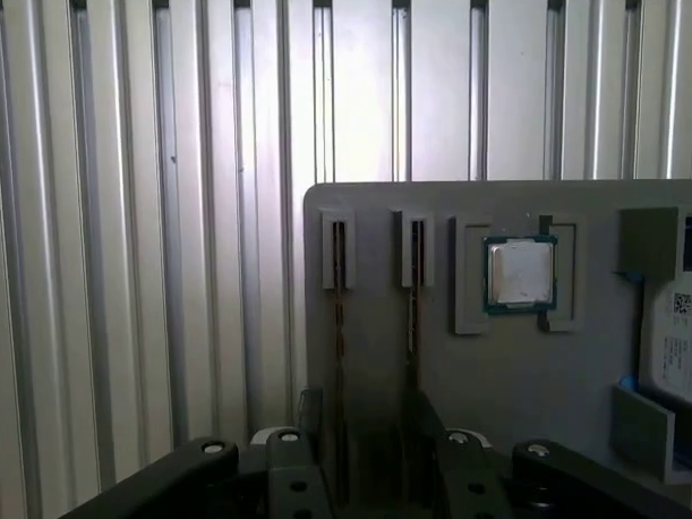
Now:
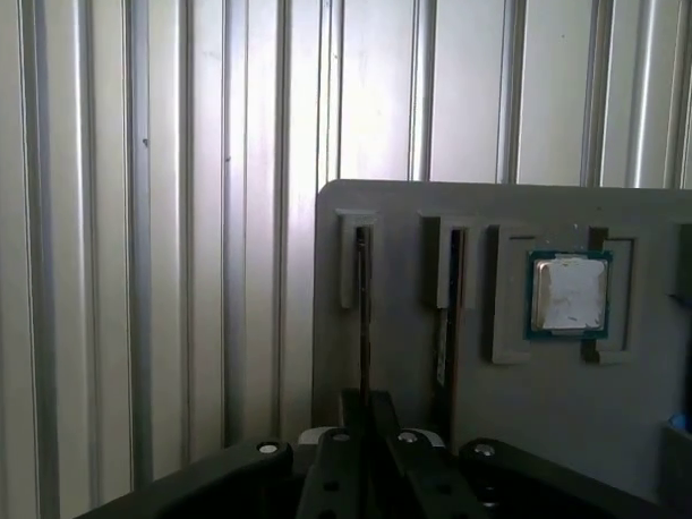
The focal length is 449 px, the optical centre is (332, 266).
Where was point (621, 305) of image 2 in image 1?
[571, 281]
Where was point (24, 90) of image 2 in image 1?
[75, 119]
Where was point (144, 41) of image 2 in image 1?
[169, 74]
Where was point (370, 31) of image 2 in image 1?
[356, 56]
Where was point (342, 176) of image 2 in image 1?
[334, 180]
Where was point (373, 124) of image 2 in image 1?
[360, 135]
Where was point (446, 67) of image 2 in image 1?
[422, 84]
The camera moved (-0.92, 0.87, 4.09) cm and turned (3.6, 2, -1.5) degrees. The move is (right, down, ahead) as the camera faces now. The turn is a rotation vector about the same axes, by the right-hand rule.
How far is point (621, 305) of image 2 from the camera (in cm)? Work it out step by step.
In image 1: (571, 281)
Lens distortion: small
Corrected for the turn = (571, 281) rotated by (-3.6, -2, 1.5) degrees = (551, 315)
Shift in x = 551 - 621 = -70 px
Pixels from centre = 551 - 332 = 219 px
Depth = (focal length * move right - pixels from centre * move ahead) / shift = (449 * (-0.92) - 219 * 4.09) / (-70) = (-413.08 - 895.71) / (-70) = -1308.79 / (-70) = 18.7 cm
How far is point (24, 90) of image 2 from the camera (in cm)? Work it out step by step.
In image 1: (75, 119)
Lens distortion: small
Corrected for the turn = (75, 119) rotated by (-3.6, -2, 1.5) degrees = (63, 140)
Shift in y = 140 - 90 = 50 px
Pixels from centre = 140 - 266 = -126 px
Depth = (focal length * move down - pixels from centre * move ahead) / shift = (449 * 0.87 - (-126) * 4.09) / 50 = (390.63 - (-515.34)) / 50 = 905.97 / 50 = 18.1 cm
